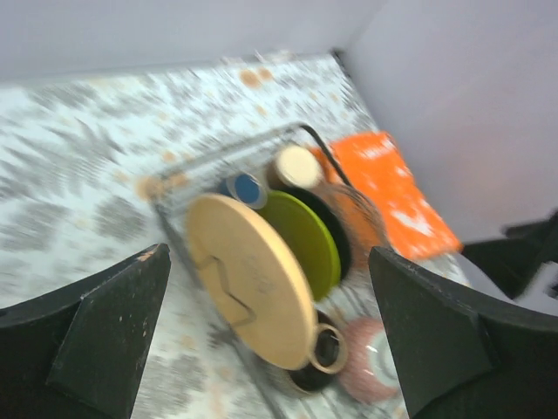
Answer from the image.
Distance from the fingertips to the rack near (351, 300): 0.43 m.
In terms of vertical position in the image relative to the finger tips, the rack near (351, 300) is further down.
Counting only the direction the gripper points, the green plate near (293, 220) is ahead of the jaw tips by 0.17 m.
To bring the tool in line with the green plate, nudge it right.
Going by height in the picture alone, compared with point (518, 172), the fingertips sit lower.
